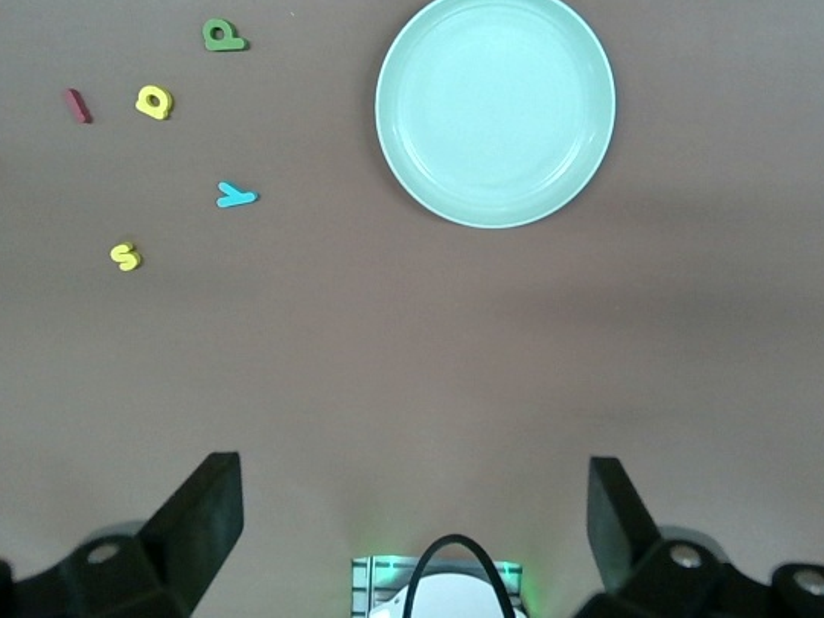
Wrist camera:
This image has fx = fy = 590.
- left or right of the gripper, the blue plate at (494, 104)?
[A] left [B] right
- [B] right
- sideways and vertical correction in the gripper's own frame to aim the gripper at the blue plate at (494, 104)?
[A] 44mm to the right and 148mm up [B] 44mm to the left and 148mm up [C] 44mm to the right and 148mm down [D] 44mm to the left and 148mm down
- [A] 44mm to the right and 148mm up
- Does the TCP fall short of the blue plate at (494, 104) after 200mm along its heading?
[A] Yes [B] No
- [A] Yes
